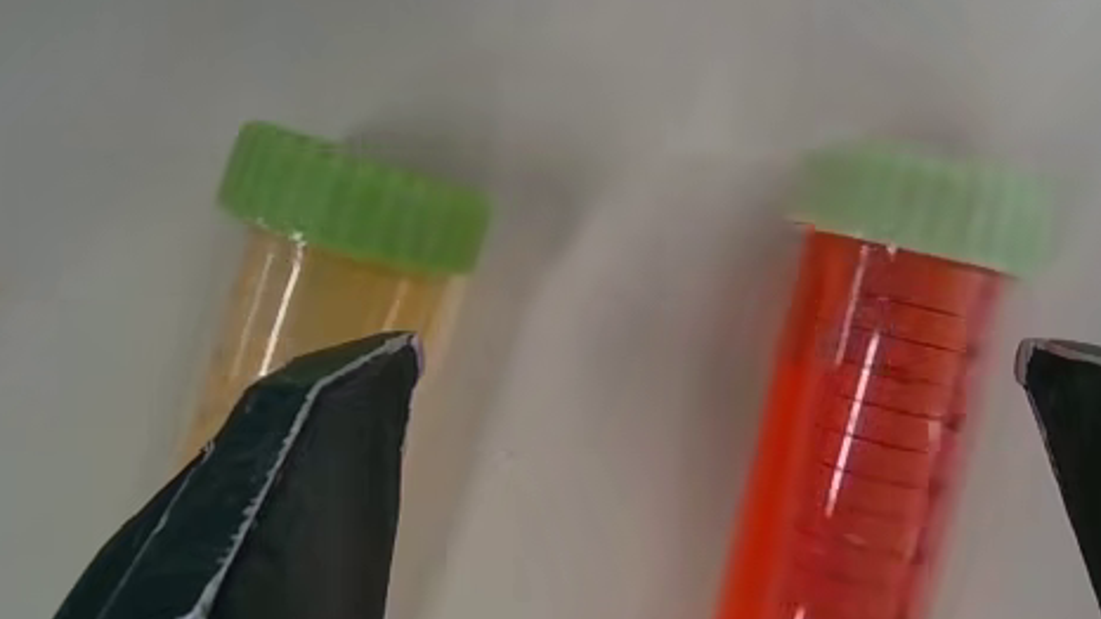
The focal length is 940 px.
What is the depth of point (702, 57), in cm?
14.7
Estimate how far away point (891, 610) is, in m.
0.128
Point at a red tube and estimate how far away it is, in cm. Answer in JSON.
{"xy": [851, 473], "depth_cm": 12.6}
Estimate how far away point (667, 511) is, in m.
0.147
